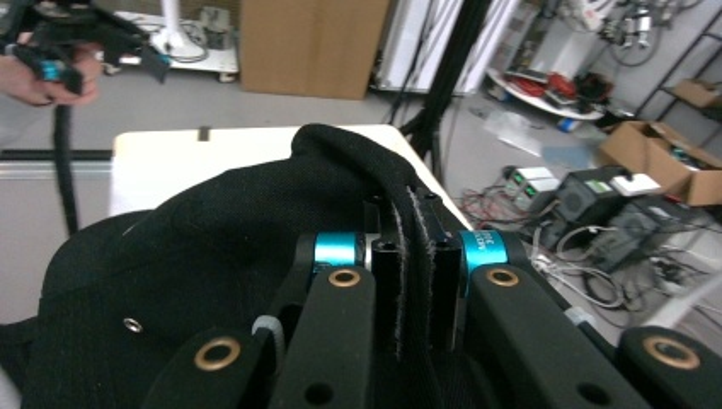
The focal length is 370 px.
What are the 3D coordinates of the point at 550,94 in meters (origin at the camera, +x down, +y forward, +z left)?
(-0.819, 2.759, -1.423)

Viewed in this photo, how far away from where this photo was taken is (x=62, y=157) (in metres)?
0.48

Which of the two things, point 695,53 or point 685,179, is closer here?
point 685,179

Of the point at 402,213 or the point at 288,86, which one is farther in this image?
the point at 288,86

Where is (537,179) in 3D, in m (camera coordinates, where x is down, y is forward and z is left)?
(-0.123, 1.880, -0.898)

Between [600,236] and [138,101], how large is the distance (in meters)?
2.26

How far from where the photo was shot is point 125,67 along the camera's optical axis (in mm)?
1956

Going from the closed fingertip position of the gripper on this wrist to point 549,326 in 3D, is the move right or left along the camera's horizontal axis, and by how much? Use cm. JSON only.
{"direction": "right", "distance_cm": 2.0}

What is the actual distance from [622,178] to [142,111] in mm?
2196

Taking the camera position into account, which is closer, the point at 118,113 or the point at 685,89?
the point at 118,113

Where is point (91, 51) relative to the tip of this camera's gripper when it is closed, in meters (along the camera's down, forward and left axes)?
(-0.169, 0.281, 0.298)

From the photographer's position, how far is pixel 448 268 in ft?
0.26

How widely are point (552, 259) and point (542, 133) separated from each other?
133.6cm

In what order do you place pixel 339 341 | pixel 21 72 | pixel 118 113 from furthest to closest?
pixel 118 113 → pixel 21 72 → pixel 339 341

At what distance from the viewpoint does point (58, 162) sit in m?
0.49

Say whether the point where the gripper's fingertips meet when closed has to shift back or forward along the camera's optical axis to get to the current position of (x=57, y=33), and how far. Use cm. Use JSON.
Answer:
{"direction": "forward", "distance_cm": 23.1}

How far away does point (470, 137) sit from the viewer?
2374mm

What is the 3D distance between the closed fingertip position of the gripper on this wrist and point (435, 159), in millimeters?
1610

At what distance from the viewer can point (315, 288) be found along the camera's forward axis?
0.218 ft

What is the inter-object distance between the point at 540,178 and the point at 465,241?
6.697 ft

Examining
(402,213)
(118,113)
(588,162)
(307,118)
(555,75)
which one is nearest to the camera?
(402,213)

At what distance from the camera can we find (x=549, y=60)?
9.488 ft

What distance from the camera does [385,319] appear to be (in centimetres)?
8.6

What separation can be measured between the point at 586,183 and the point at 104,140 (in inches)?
79.88

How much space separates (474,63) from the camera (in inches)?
93.53

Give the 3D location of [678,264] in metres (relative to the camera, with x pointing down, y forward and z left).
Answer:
(0.301, 1.813, -1.568)
